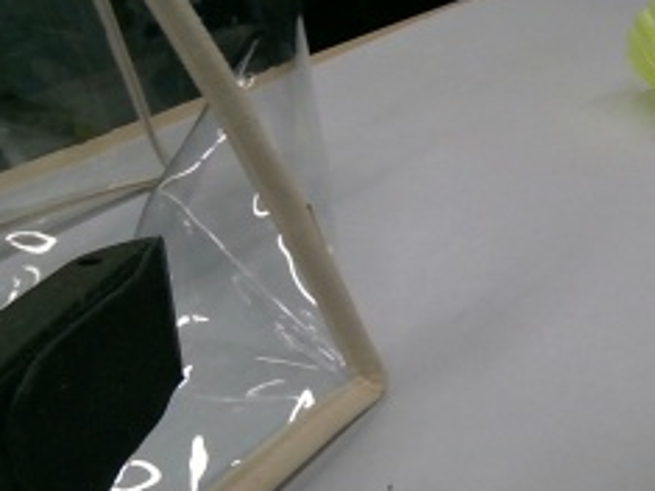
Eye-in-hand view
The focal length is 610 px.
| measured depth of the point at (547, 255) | 22.5 centimeters. |
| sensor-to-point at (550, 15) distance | 49.1 centimeters. |
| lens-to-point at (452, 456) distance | 16.2 centimeters. |
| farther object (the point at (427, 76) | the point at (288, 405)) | The point at (427, 76). |
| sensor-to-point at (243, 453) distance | 17.7 centimeters. |
